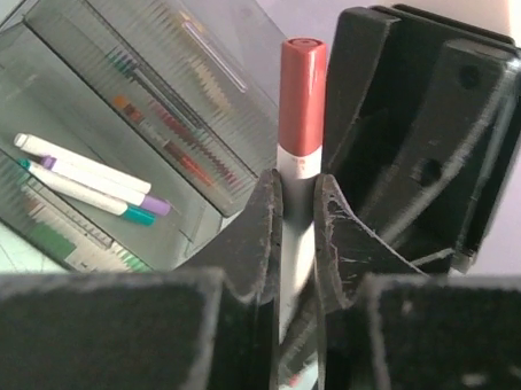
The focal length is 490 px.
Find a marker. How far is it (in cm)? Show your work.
Position in the image: (35, 146)
Endpoints: (15, 137), (147, 192)
Span in pixels = sqrt((147 - 15)^2 + (192 - 137)^2) = 143 px
Real span: about 11.8 cm
Distance from the camera = focal length * real span / span in pixels = 490 * 11.8 / 143 = 40.4 cm
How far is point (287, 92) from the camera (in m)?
0.127
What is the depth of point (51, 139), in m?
0.414
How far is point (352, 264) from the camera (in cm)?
8.1
